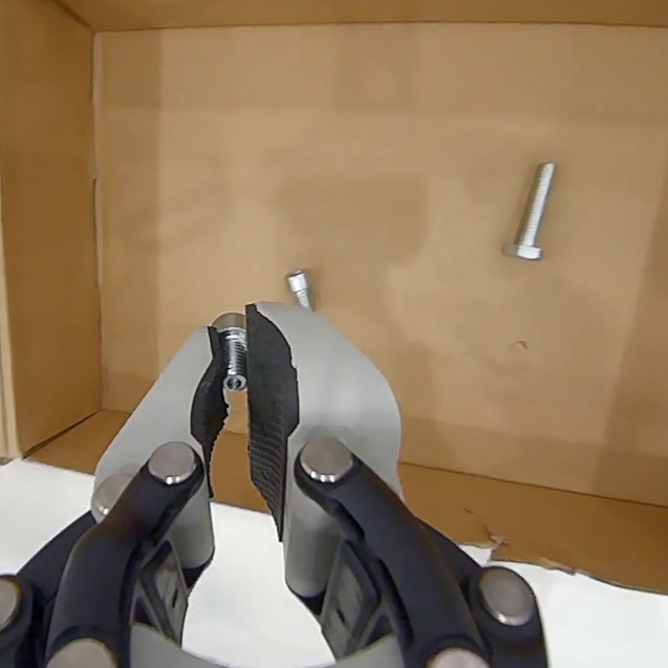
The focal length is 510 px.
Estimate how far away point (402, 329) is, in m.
0.241
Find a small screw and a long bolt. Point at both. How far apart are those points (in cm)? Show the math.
Small screw: pixel (234, 332), depth ≈ 13.0 cm
Long bolt: pixel (528, 232), depth ≈ 20.9 cm
Gap in the image plane ≈ 12.5 cm
Depth gap = 20.9 - 13.0 = 7.9 cm
Distance = sqrt(gap in the image plane^2 + depth gap^2) = sqrt(12.5^2 + 7.9^2) = 14.8 cm
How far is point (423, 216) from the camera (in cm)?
22.8
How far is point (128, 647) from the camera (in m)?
0.061
